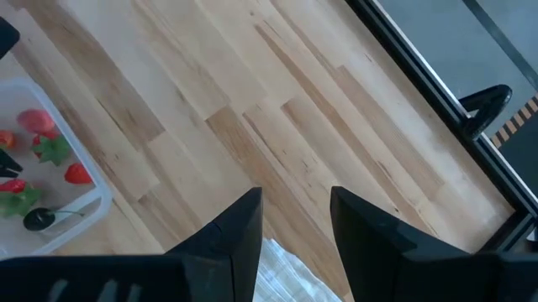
Prompt: Would a small pan to the left move the small red fruit located at (x=77, y=176) closer to the edge of the picture?
Response: no

Prompt: Which edge of the photo, left or right, is the green-topped strawberry located at (x=51, y=148) nearer to?
Response: left

Prompt: Does the small red fruit located at (x=77, y=176) fall inside the left half of the frame?
Response: yes

Prompt: Should an alarm that triggers when the green-topped strawberry located at (x=51, y=148) is right of the gripper in the camera view stay silent?
Response: yes

